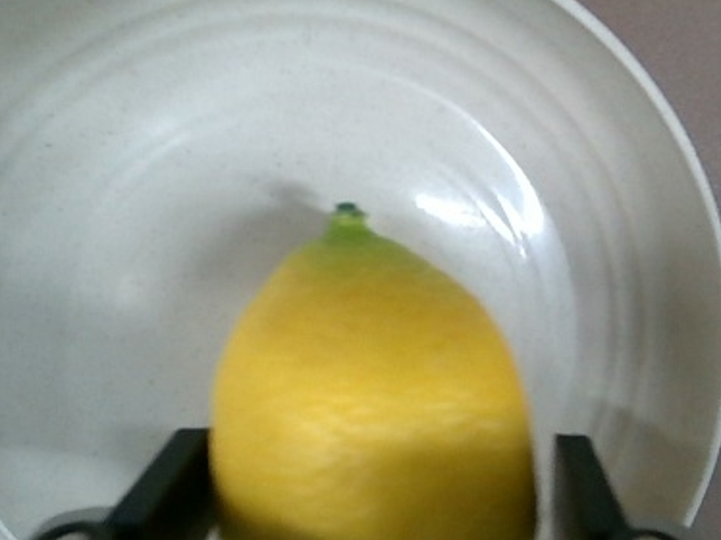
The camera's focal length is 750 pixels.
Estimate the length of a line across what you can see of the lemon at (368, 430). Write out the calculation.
Actual span ≈ 5.8 cm
Opposite edges: (213, 430), (529, 430)
Span in the image = 529 − 213 = 316 px
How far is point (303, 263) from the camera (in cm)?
14.9
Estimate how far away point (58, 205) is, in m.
0.154
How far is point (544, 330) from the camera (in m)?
0.183
